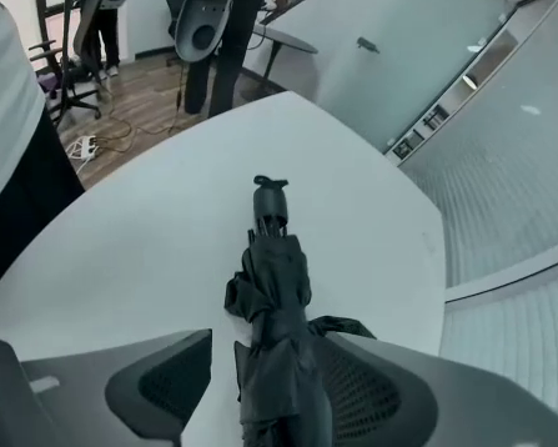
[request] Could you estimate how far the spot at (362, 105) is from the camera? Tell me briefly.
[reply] Looks like 1833 mm.
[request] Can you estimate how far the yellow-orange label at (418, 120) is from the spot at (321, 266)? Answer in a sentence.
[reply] I can't tell, because I don't see any yellow-orange label.
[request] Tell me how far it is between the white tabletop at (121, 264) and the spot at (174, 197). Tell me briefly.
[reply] Roughly 103 mm in a straight line.
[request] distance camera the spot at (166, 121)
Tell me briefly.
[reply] Depth: 1320 mm.
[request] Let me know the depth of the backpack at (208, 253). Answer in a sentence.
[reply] I can't spot any backpack.
